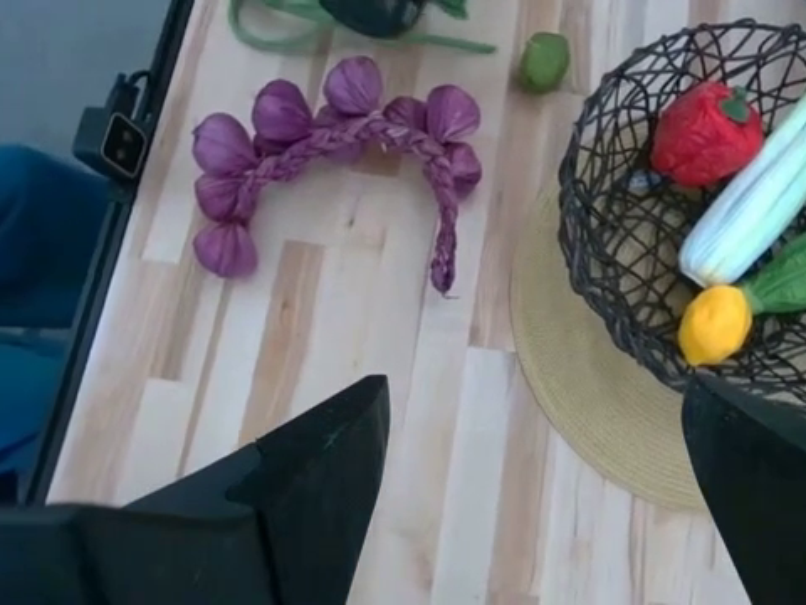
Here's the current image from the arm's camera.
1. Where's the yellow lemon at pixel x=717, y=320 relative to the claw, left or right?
right
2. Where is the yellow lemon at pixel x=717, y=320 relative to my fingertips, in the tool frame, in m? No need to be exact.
0.17 m to the right, then 0.10 m down, then 0.30 m forward
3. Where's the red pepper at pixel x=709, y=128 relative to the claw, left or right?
right
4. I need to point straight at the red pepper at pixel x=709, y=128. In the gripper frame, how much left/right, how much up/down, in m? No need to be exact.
0.17 m to the right, then 0.04 m up
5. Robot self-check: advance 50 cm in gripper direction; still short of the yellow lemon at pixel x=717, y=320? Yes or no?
no
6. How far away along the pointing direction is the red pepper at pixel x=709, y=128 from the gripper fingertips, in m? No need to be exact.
0.35 m
